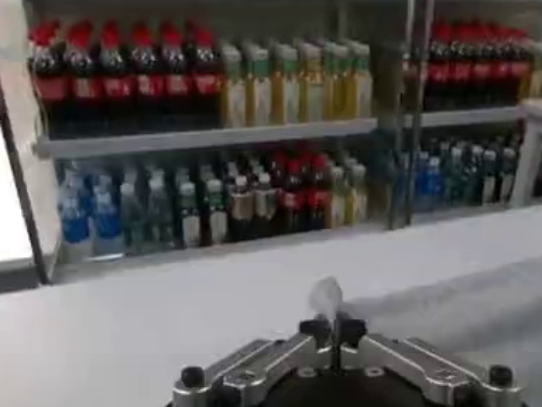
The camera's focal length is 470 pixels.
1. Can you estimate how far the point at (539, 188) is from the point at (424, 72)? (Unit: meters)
approximately 0.731 meters
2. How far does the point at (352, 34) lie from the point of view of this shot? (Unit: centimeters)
approximately 155.4 centimeters
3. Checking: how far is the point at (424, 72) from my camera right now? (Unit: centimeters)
approximately 117.9 centimeters
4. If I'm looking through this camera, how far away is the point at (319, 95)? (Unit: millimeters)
approximately 1262 millimeters
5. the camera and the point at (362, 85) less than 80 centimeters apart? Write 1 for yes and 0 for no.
0
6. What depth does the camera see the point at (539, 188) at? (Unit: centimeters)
approximately 156.9 centimeters
